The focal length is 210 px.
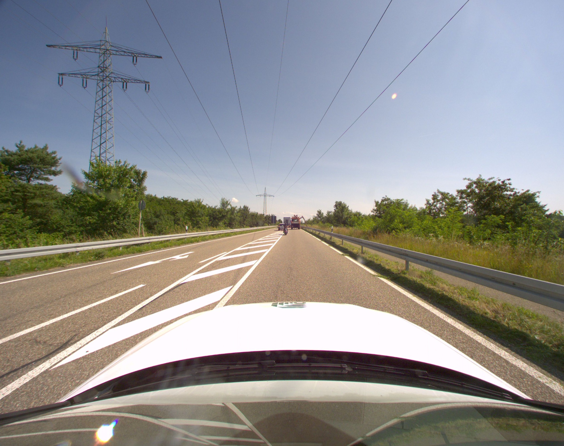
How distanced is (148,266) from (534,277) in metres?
11.8

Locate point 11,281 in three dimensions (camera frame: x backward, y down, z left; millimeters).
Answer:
(-5666, 1594, 7368)

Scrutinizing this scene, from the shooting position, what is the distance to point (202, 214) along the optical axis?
3227 centimetres

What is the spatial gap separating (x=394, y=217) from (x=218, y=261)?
16356 mm

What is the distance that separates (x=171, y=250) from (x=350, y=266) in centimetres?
1013

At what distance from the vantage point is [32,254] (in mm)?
6937

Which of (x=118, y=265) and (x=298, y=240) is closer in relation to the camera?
(x=118, y=265)

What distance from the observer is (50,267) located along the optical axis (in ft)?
23.5

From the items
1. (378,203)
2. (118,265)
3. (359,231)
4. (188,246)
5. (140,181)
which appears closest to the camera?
(118,265)

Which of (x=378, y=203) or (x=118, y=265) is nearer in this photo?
(x=118, y=265)

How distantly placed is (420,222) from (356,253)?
13.1 m

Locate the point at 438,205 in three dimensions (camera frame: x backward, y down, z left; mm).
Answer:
(-23103, -1745, -16717)

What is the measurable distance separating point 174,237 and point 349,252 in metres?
11.8

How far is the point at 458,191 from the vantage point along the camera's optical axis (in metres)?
20.7

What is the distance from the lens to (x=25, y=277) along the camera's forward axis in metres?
6.18

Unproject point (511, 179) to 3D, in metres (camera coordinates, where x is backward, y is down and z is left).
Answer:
(-14.78, -2.93, -15.81)

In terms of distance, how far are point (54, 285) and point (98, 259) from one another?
406 cm

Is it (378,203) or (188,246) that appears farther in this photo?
(378,203)

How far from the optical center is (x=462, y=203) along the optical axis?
70.9ft

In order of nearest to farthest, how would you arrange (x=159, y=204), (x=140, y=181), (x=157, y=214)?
1. (x=140, y=181)
2. (x=157, y=214)
3. (x=159, y=204)

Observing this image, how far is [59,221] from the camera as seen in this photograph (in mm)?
22850

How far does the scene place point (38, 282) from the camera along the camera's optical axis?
5.62 m

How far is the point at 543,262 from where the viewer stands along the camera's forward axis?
543 cm
